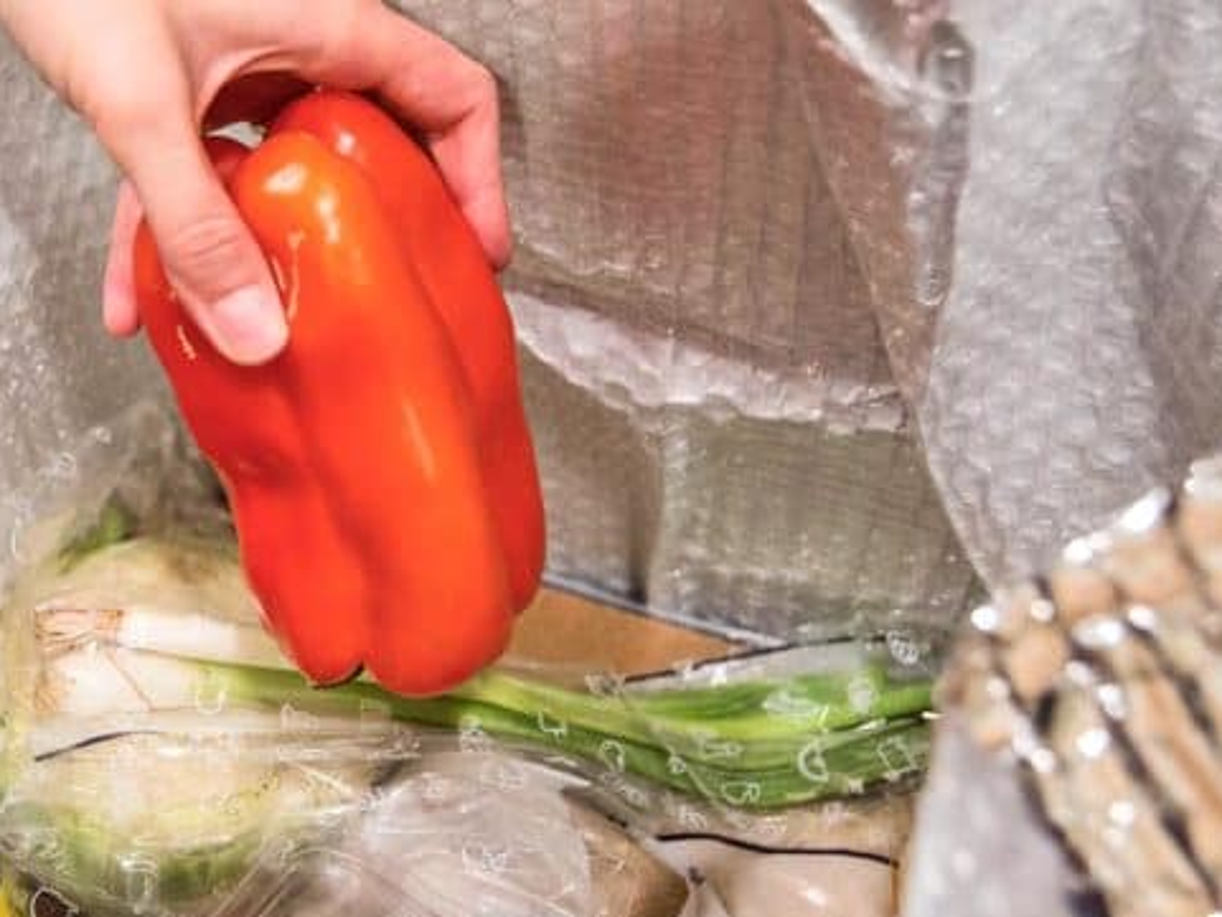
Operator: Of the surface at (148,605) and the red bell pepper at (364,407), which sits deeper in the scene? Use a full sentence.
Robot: Depth comparison of the surface at (148,605) and the red bell pepper at (364,407): the farther is the surface at (148,605).
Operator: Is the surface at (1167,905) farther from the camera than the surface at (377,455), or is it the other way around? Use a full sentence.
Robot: Of the pair the surface at (1167,905) and the surface at (377,455), the one farther out is the surface at (377,455).
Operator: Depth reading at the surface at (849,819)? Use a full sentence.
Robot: In this image, the depth of the surface at (849,819) is roughly 24.2 inches.
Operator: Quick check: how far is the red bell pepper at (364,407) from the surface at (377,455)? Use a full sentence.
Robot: Going straight from the red bell pepper at (364,407) to the surface at (377,455) covers 0.5 inches.
